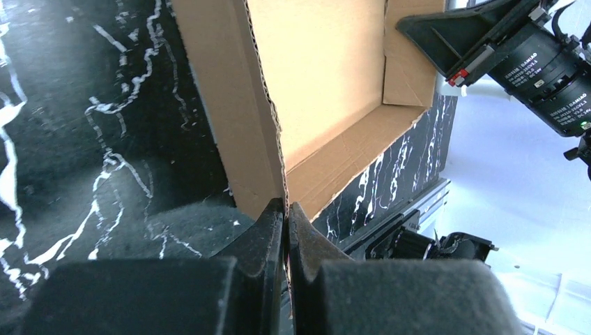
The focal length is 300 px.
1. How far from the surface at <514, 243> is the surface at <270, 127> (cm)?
77.0 centimeters
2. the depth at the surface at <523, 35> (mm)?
259 millimeters
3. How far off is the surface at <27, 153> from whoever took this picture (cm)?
14.5 centimeters
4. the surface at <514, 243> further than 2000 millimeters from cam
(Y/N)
N
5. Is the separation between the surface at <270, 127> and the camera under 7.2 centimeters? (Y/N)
N
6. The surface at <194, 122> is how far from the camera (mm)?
207 millimeters
